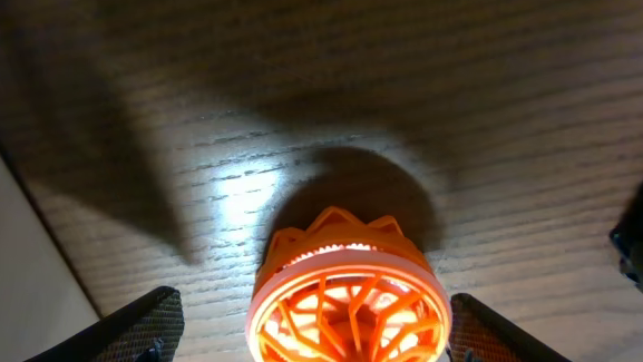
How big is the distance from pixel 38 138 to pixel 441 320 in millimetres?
108

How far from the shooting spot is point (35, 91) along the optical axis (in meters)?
0.080

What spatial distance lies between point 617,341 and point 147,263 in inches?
6.43

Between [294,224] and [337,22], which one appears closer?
[337,22]

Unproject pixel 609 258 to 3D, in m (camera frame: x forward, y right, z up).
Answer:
(0.112, 0.088, -0.024)

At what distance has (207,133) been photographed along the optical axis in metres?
0.087

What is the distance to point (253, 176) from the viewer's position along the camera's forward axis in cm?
9.3

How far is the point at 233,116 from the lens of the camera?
8.5cm

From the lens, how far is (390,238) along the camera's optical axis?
91mm

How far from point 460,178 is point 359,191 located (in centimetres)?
2.7

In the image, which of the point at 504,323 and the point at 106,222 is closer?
the point at 504,323

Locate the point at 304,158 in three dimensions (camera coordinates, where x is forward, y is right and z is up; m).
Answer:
(0.091, -0.004, 0.006)

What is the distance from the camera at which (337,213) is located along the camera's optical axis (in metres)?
0.095

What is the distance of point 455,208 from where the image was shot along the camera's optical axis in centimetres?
10.0

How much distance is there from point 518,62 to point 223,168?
7.4cm

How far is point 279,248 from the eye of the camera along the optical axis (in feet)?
0.304

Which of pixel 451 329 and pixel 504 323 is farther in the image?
pixel 451 329

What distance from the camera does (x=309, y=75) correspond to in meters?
0.082

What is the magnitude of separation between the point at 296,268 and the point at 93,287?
71 mm

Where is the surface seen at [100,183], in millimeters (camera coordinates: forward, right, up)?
(92, -57, -1)

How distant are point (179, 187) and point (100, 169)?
2.0 centimetres
